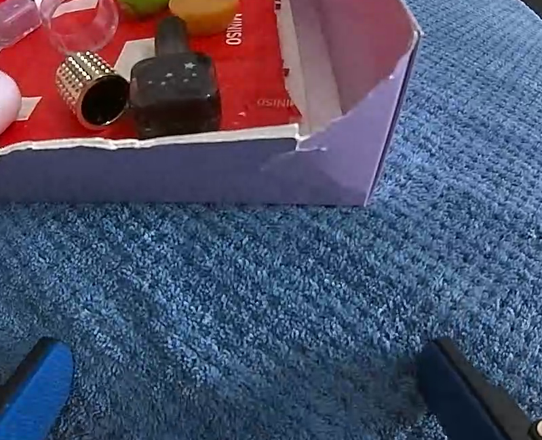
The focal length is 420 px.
the spot at pixel (397, 323) ↔ the spot at pixel (359, 205) distance (millimeters) ... 45
range to the spot at pixel (359, 205) (millimeters) ... 144
distance from camera to the spot at pixel (37, 283) (millimeters) ... 119
further back: the spot at pixel (119, 262) or the spot at pixel (167, 393) ... spot at pixel (119, 262)
the spot at pixel (344, 286) distance to camera (millimeters) ... 125
camera-nearest of the spot at pixel (180, 45) and the spot at pixel (397, 323) ... spot at pixel (397, 323)
